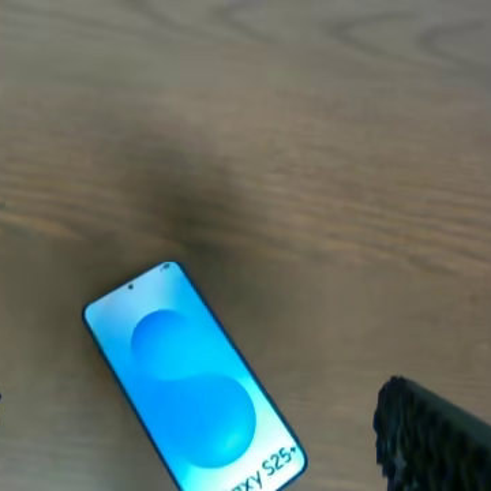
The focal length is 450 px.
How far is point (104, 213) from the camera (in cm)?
32.6
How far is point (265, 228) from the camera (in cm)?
33.3
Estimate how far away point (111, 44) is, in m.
0.394
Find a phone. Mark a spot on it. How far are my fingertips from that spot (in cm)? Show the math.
Where the fingertips would meet: at (179, 403), depth ≈ 9.5 cm
Phone: at (227, 443), depth ≈ 26.2 cm
Forward = object depth − fingertip depth = 26.2 − 9.5 = 16.7 cm
Right of the fingertips ≈ 2.7 cm
Down from the fingertips ≈ 8.3 cm
Distance = √(forward² + right² + down²) = √(16.7² + 2.7² + 8.3²) = 18.8 cm
